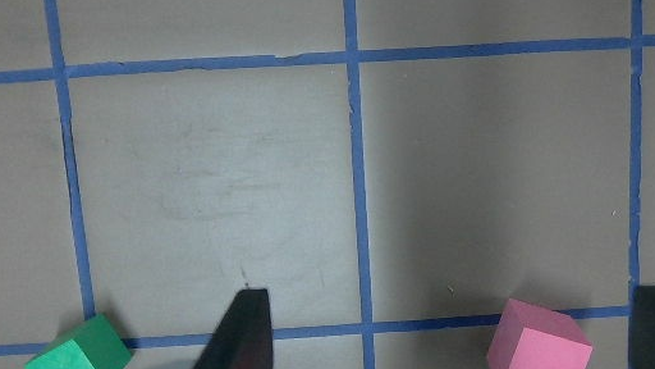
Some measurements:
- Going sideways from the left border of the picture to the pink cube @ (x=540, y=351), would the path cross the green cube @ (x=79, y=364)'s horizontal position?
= yes
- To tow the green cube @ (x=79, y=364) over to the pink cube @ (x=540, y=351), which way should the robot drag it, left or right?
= right
